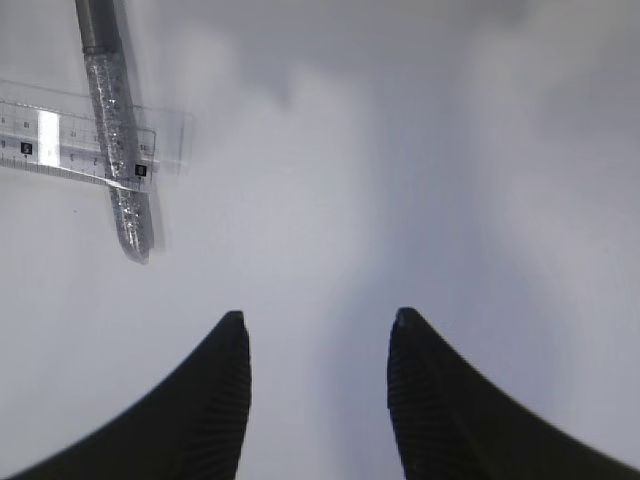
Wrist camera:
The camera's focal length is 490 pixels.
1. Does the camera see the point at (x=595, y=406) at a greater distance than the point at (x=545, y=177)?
Yes.
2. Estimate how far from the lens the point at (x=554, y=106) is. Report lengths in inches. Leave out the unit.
9.1
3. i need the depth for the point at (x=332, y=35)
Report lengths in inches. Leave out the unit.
8.6
